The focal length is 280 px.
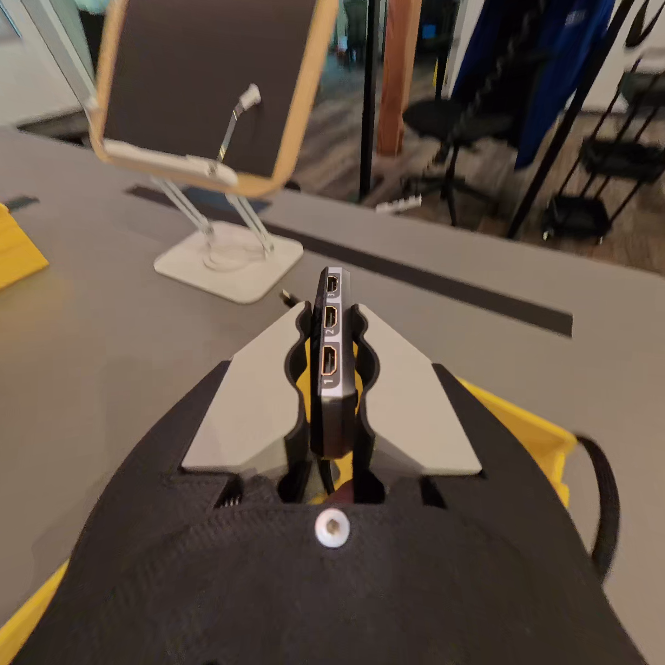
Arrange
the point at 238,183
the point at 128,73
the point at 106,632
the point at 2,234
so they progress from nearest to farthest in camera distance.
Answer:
the point at 106,632 → the point at 238,183 → the point at 128,73 → the point at 2,234

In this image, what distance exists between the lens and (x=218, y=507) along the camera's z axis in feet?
0.182

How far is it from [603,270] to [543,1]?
1208mm

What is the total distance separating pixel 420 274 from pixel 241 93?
1.064 feet

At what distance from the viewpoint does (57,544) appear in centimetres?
24.1

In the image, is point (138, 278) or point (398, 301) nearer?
point (398, 301)

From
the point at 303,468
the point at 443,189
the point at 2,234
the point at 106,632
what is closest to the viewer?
the point at 106,632

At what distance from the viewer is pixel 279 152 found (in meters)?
0.295

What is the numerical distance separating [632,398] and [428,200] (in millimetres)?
2004

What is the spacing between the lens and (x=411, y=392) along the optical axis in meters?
0.083

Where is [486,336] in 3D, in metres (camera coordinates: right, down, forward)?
(0.199, 0.004, 0.365)

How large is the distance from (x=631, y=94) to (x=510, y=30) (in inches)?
24.87

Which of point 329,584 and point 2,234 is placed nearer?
point 329,584

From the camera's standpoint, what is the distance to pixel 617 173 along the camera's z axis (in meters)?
1.344

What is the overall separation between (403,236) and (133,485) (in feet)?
1.766

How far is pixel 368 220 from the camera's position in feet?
1.851

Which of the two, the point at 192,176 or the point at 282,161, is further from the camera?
the point at 192,176

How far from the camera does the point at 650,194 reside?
195.6 cm

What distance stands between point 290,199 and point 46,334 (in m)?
0.493

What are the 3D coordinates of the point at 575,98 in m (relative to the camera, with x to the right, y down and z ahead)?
(1.102, -1.059, 1.286)

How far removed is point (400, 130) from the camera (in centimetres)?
239.1

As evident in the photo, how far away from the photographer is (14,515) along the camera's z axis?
0.256 m

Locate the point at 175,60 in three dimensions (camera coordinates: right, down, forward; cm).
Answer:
(-18.6, -32.3, 33.6)
